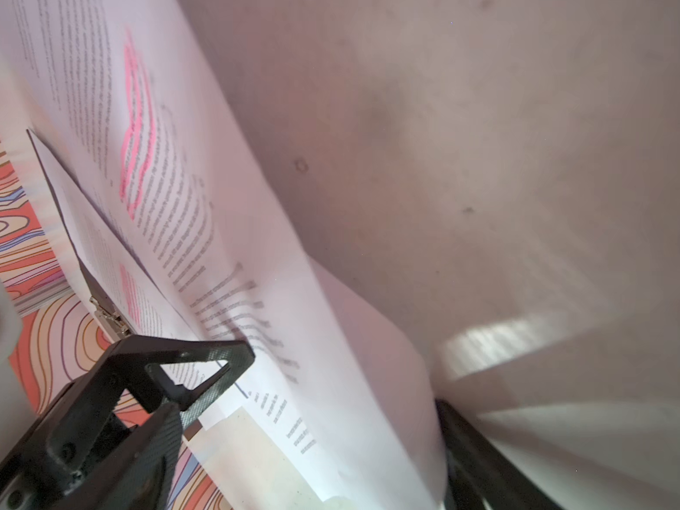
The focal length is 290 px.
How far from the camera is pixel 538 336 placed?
7.1 cm

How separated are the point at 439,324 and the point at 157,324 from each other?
29.4 cm

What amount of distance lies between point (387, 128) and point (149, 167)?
12.7 cm

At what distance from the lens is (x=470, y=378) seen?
8.7 centimetres

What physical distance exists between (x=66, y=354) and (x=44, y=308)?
13.9 centimetres

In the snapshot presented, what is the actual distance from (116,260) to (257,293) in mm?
222

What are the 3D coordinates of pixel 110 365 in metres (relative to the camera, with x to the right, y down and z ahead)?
(-0.135, 0.061, 0.156)

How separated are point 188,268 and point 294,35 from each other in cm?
14.2

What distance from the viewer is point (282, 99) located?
0.249 ft

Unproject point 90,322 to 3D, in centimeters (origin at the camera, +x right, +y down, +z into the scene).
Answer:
(-68.8, 17.5, 72.3)

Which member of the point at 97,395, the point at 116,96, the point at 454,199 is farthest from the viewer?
the point at 97,395

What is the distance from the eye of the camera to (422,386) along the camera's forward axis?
9.8 cm

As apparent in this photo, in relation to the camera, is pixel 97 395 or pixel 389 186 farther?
pixel 97 395

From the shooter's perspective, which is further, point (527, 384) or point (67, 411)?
point (67, 411)

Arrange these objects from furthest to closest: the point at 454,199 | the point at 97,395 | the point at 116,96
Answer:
1. the point at 97,395
2. the point at 116,96
3. the point at 454,199

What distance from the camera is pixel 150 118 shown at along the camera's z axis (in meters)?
0.11

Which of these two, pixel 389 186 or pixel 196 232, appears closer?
pixel 389 186

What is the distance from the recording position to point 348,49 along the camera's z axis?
0.06 metres

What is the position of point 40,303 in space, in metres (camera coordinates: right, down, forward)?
(-0.799, 0.121, 0.679)

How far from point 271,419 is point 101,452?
3.98 inches

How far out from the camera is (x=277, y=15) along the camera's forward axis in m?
0.07

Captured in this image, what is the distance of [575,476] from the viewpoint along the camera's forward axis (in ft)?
0.27

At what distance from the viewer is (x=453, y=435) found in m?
0.09
